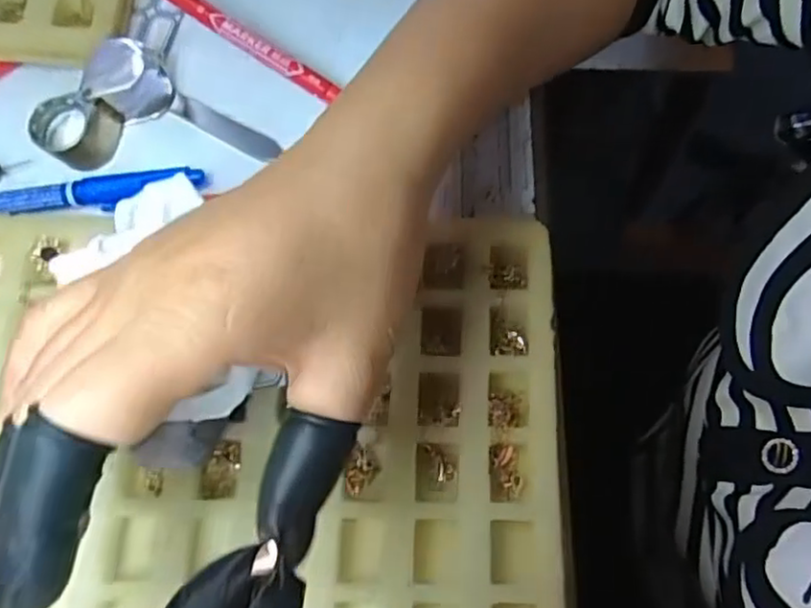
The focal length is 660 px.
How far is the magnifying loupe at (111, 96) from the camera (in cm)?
27.2
